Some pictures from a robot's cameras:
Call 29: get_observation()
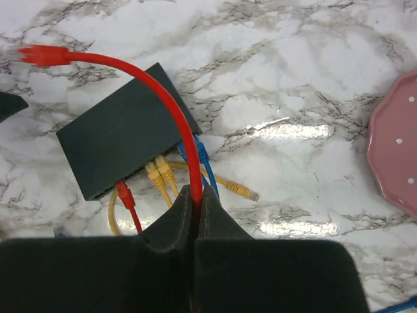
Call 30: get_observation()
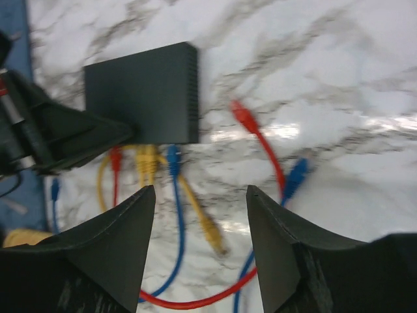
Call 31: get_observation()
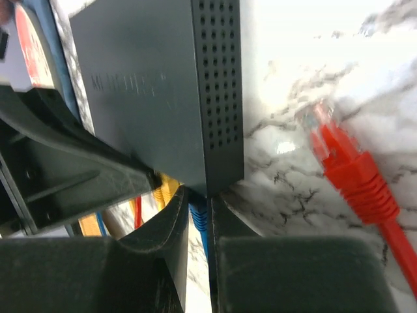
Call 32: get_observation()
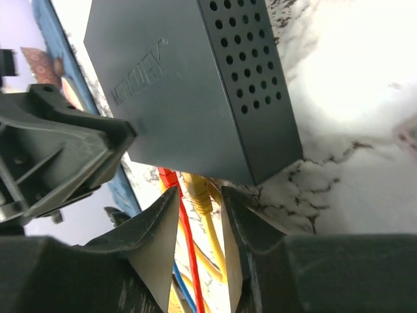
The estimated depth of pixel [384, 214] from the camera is 7.5 centimetres.
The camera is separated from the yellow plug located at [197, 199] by 14.9 centimetres.
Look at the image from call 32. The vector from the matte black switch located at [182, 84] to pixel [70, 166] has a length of 11.1 centimetres.
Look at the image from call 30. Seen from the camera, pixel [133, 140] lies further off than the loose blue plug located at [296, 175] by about 6.6 centimetres.
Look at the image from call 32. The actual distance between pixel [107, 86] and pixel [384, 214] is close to 17.5 centimetres.
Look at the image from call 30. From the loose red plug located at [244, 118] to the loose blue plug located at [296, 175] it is 7.0 centimetres.
